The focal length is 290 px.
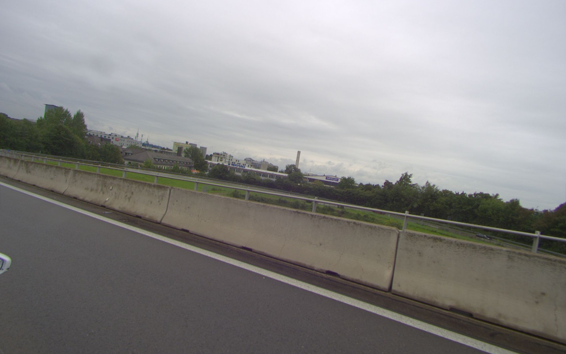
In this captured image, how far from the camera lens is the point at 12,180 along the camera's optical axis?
14425mm

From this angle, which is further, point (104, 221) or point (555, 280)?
point (104, 221)

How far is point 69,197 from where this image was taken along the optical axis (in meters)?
10.8

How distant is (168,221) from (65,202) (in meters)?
4.74

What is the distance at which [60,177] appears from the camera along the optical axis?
38.6 feet

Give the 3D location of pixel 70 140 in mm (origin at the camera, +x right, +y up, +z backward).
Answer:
(-57814, 11478, -78563)

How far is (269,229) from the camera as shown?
20.5 feet

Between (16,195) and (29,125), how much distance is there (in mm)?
82108

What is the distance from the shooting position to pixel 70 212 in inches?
323

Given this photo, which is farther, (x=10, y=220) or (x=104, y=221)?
(x=104, y=221)

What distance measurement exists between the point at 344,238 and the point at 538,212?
91739 millimetres

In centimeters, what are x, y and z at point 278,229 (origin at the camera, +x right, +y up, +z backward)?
(-12, -91, -613)

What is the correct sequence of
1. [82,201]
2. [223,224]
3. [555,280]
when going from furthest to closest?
1. [82,201]
2. [223,224]
3. [555,280]

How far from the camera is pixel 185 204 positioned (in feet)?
25.2

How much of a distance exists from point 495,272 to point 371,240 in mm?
1813

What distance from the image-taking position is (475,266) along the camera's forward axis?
4.35m

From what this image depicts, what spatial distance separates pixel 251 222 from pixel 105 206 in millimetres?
5970

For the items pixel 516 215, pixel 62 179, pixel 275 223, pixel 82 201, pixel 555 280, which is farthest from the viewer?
pixel 516 215

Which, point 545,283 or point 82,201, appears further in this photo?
point 82,201

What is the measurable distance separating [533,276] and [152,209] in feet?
27.6

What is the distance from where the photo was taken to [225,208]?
6947 millimetres

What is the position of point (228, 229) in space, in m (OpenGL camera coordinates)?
(-1.31, -0.99, -6.81)

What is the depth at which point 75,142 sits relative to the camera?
79.8 m
